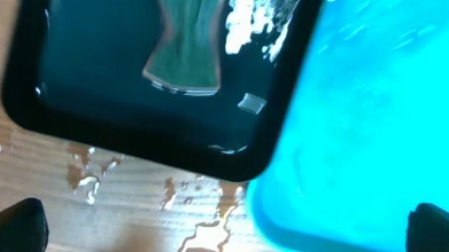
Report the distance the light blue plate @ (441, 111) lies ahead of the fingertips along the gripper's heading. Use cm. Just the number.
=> 19.5
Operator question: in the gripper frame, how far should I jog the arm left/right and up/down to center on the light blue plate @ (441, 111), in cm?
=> right 17.5, then down 7.9
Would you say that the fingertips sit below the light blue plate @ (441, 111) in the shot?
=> yes
